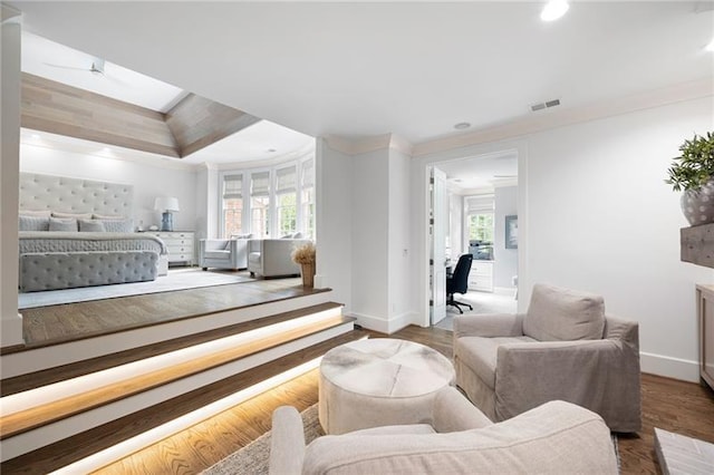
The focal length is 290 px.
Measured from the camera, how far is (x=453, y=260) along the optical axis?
22.1ft

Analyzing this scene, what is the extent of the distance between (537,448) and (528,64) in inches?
102

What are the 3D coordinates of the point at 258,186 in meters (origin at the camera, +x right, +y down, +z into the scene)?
(-2.37, -1.22, 6.95)

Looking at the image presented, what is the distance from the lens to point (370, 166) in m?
3.89

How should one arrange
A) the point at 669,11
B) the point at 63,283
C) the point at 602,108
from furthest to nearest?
the point at 63,283 → the point at 602,108 → the point at 669,11

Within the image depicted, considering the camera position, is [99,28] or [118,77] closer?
[99,28]

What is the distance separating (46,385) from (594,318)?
3277mm

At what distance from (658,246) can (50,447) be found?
4.52m

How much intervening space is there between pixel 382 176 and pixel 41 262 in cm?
428

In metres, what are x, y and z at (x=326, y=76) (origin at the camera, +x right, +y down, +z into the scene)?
(-0.25, -1.34, 2.40)

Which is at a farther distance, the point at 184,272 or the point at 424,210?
the point at 184,272

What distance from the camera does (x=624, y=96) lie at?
8.77 ft

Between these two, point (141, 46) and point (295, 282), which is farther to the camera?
point (295, 282)

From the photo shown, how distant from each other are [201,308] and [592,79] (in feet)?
13.1

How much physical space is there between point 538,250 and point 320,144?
287 cm

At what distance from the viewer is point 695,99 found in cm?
245

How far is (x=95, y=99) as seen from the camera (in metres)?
4.93

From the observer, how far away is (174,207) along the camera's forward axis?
6.65 m

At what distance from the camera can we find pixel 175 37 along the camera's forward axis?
1.93 m

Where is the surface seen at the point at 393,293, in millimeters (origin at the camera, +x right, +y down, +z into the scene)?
(473, 735, 3768)

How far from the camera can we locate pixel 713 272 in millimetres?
2375

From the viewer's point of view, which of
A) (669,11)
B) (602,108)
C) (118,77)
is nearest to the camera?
(669,11)

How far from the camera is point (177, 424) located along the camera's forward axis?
5.98 feet
